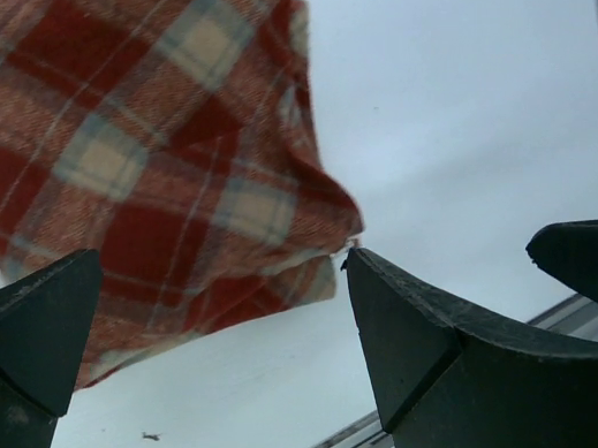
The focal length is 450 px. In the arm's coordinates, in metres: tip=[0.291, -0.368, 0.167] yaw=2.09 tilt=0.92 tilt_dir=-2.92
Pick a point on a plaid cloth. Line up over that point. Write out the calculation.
Plaid cloth: pixel (115, 81)
Going straight down, the gripper lands at: (160, 233)
Error right in the image ≈ -0.023 m
Error up in the image ≈ 0.083 m
Image right, in the arm's axes = (cos(yaw), sin(yaw)) = (cos(2.09), sin(2.09)) = (-0.496, 0.868)
Image up, in the arm's axes = (-sin(yaw), cos(yaw)) = (-0.868, -0.496)
Move = error right · image right + error up · image up = -0.023 · (-0.496, 0.868) + 0.083 · (-0.868, -0.496) = (-0.061, -0.061) m
Goal = tip + move = (0.291, -0.368) + (-0.061, -0.061) = (0.230, -0.429) m
Distance to move = √((-0.061)² + (-0.061)²) = 0.086 m
Lined up to begin with (within 0.02 m)? 0.086 ≥ 0.02, so no
